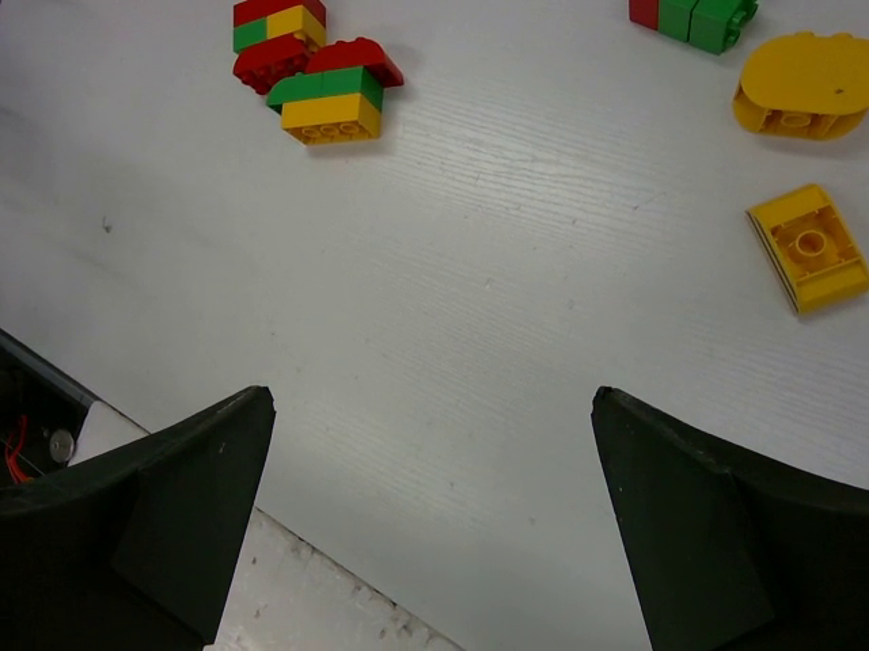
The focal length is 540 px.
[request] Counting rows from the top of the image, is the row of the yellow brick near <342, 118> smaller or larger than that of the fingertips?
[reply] smaller
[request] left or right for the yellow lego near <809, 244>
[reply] right
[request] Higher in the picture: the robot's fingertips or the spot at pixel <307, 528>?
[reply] the robot's fingertips
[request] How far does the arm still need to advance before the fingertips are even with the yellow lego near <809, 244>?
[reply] 12.5 cm
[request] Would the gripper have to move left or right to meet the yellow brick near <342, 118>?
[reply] left
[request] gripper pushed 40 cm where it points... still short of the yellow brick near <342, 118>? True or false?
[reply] false
